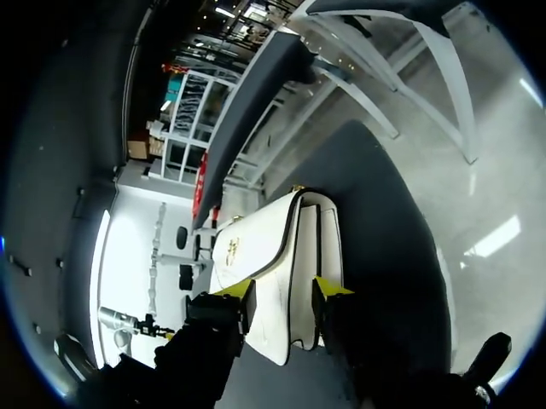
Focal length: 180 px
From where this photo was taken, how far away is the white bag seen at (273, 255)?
12.9cm
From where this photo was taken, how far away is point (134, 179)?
290.0cm
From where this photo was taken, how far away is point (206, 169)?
125.9cm
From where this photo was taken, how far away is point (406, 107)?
73.7cm
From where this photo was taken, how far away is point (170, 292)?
260.2cm
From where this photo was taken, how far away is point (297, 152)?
171.7cm
